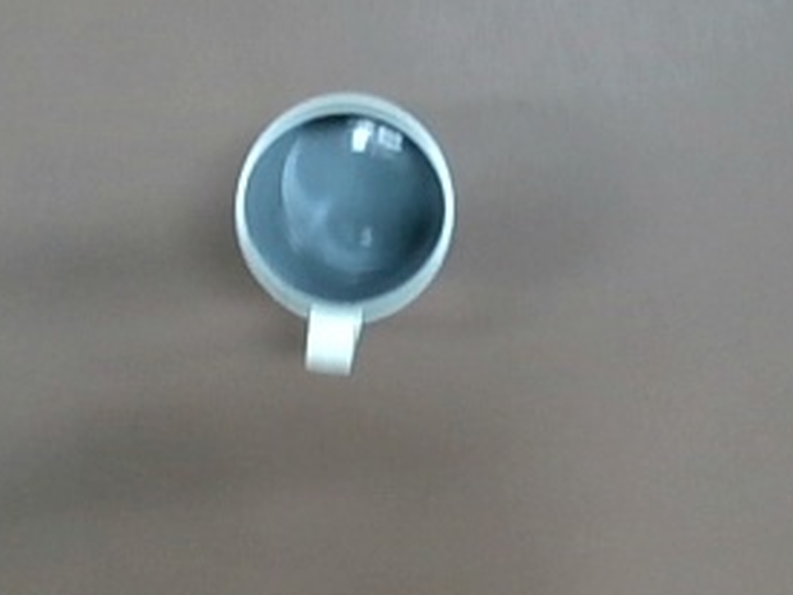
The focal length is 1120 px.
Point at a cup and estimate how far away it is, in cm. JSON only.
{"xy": [346, 205], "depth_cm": 48.8}
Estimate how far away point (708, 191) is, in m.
0.51
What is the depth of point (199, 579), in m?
0.55
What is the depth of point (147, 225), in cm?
51.9
